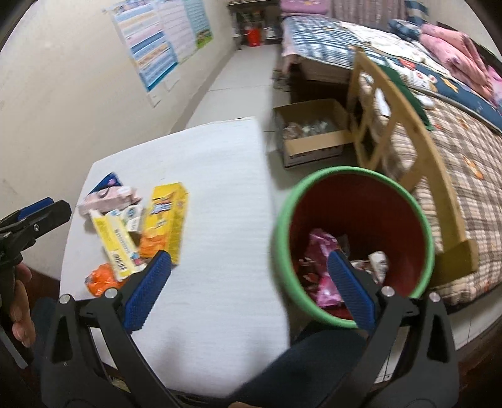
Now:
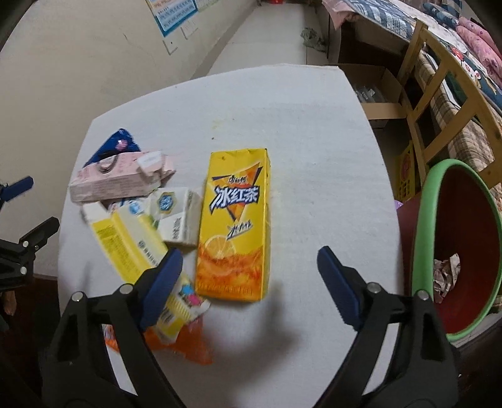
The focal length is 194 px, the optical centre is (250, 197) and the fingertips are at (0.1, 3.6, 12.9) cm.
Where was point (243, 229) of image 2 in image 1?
[162, 223]
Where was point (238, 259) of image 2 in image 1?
[158, 237]
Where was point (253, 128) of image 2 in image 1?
[184, 170]
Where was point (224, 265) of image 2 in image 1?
[151, 241]
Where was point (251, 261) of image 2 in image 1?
[163, 238]
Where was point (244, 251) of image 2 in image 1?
[160, 234]
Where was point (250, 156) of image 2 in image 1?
[171, 187]
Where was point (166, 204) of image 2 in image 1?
[131, 213]
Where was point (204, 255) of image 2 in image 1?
[144, 237]
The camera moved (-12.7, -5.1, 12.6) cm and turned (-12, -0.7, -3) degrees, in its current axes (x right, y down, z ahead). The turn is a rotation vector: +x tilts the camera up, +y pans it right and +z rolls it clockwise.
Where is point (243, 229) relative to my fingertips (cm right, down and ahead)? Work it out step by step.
Match in image 1: (162, 223)
Lens distortion: too large to triangulate
Depth by eye ~ 15.3 cm
Right of the camera = (x - centre x) * depth / focal length = (243 - 250) * 15.3 / 194 = -0.6 cm
Down from the camera = (y - centre y) * depth / focal length = (229 - 197) * 15.3 / 194 = 2.5 cm
From the fingertips = (right, down, depth) - fingertips = (-0.6, 2.5, 15.3) - (0.1, 3.6, 12.9) = (-0.7, -1.1, 2.4) cm
Would closing now pinch that exact spot? no
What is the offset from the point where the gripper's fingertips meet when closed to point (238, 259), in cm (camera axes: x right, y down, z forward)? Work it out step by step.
Match in image 1: (158, 237)
Lens distortion: too large to triangulate
Depth by eye ~ 14.4 cm
Right of the camera ~ -0.9 cm
Down from the camera ~ 4.8 cm
From the fingertips = (right, down, depth) - fingertips = (-0.9, 4.8, 14.4) - (0.1, 3.6, 12.9) = (-1.0, 1.2, 1.5) cm
Would closing now pinch that exact spot? maybe
